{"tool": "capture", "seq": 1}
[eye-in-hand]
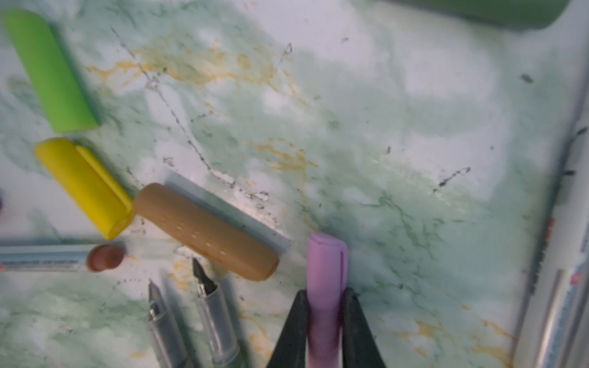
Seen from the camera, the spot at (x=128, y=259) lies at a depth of 11.6 centimetres.
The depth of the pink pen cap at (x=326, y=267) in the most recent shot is 8.4 centimetres.
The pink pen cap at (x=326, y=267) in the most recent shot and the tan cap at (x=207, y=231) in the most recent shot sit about 4.7 centimetres from each other.
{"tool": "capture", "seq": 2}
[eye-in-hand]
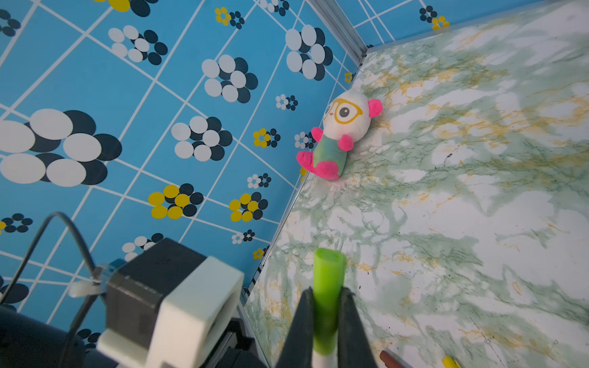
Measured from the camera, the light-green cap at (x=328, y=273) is 8.3 centimetres away.
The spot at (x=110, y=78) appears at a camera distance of 43.4 centimetres.
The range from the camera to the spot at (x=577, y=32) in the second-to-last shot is 5.9 centimetres.
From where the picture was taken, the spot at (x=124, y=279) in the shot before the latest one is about 11.9 centimetres away.
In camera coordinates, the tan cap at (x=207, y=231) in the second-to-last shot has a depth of 9.2 centimetres.
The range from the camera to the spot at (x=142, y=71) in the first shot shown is 9.4 centimetres.
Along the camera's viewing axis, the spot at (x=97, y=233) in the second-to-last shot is 11.6 centimetres out.
